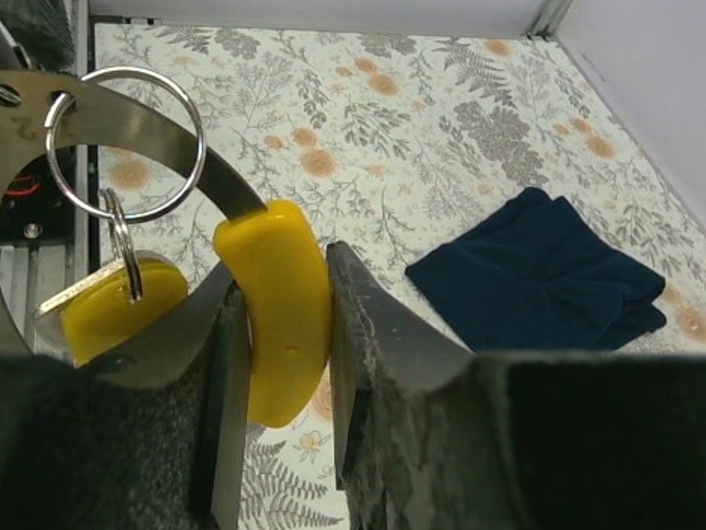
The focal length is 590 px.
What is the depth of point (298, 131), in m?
0.678
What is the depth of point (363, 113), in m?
0.722
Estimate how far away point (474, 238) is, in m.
0.604
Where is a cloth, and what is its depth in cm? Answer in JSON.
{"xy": [529, 280], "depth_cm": 55.8}
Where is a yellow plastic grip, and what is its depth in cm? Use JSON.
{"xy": [101, 318], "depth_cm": 10.2}
